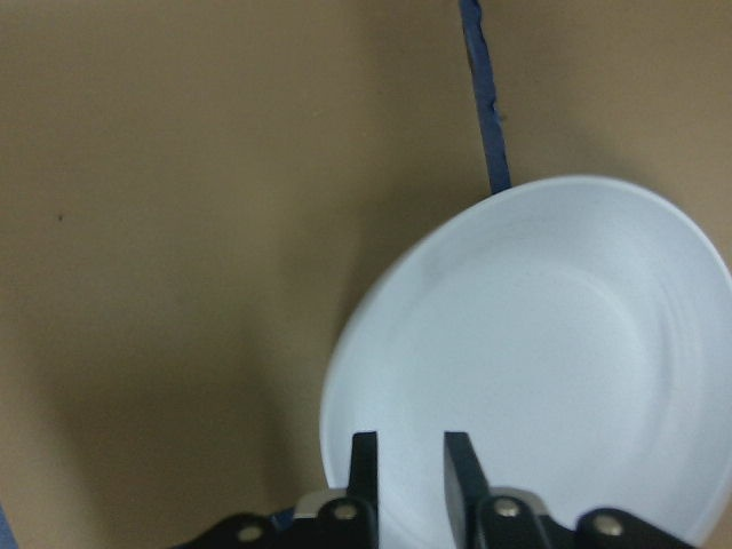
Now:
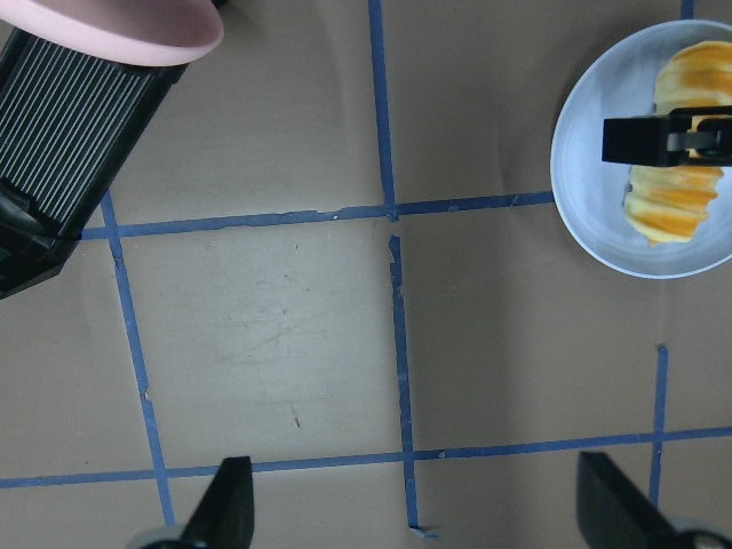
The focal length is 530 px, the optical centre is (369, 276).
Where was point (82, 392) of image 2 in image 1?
out of view
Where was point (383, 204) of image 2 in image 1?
out of view
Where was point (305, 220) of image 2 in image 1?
out of view
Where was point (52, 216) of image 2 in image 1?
out of view
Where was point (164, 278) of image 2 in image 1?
out of view
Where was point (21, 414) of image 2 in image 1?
out of view
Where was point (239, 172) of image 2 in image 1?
out of view
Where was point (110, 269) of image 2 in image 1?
out of view
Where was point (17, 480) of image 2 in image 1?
out of view
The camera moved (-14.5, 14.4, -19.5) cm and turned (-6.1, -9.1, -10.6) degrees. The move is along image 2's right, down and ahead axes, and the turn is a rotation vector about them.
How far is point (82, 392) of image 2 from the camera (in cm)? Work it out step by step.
In image 1: out of view, so can't triangulate
Estimated depth ~ 49.2 cm
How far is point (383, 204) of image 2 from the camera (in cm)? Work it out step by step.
In image 1: out of view, so can't triangulate
Estimated depth ~ 45.1 cm
